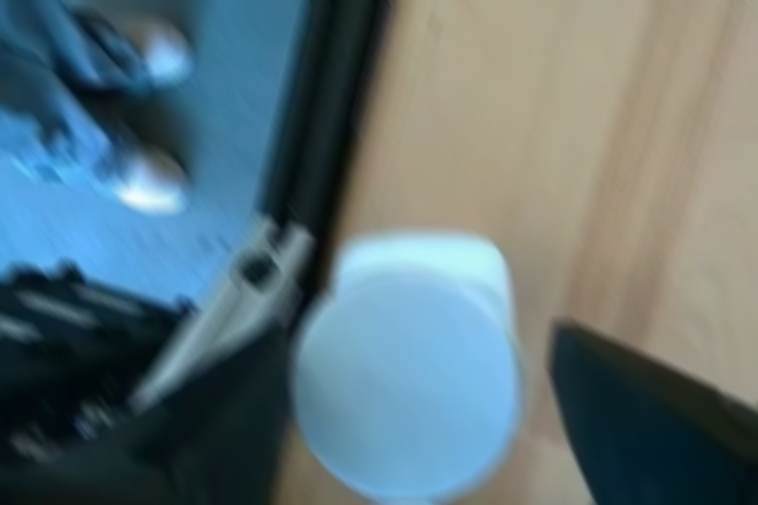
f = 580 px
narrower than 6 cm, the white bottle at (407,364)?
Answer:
yep
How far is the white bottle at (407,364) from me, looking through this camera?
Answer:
About 8.5 cm.
